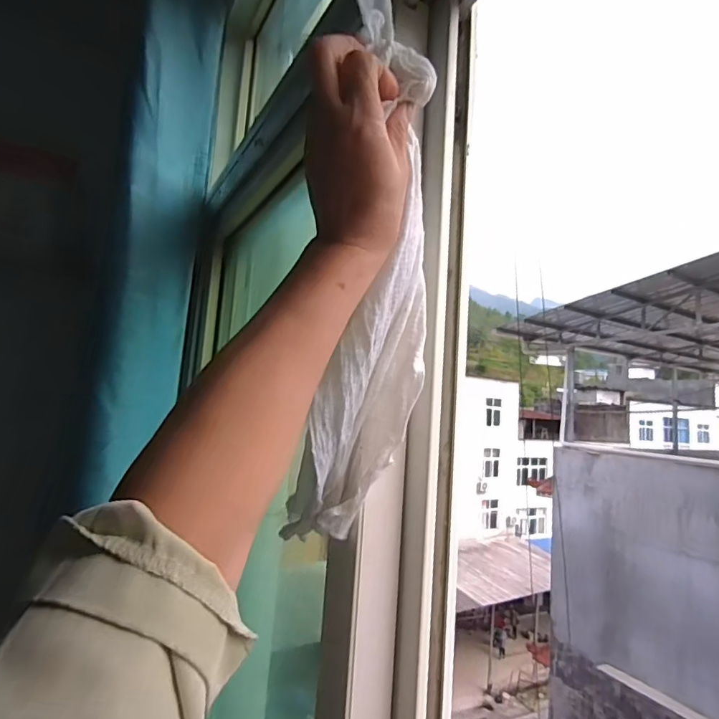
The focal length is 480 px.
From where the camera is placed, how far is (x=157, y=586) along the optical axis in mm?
193

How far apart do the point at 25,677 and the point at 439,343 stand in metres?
0.32

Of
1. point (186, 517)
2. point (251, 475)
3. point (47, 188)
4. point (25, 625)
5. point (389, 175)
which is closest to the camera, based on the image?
point (25, 625)

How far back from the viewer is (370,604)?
387mm

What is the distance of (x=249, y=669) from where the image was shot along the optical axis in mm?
1170

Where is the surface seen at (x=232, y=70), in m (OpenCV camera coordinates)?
(-0.287, -0.662, 1.112)

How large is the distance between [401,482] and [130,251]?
735 mm

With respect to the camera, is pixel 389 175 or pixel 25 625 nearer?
pixel 25 625

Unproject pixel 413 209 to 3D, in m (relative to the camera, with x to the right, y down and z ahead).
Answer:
(0.040, -0.108, 0.343)

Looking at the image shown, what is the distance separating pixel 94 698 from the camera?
6.48 inches

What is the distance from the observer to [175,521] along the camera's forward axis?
0.22 m

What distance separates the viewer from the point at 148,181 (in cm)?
92.9

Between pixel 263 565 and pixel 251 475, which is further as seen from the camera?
pixel 263 565

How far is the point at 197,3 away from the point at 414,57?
0.96 meters

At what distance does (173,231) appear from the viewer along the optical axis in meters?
0.94

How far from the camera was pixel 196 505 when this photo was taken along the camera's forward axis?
0.23 meters

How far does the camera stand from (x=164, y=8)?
964 millimetres

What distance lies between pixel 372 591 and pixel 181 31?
110.2cm

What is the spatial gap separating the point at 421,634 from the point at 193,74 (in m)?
1.09

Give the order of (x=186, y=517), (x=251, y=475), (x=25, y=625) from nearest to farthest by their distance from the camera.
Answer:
(x=25, y=625)
(x=186, y=517)
(x=251, y=475)

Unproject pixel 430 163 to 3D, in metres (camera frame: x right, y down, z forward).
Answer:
(0.066, -0.178, 0.430)

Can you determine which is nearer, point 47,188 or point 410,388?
point 410,388

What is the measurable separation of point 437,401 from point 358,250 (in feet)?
0.50
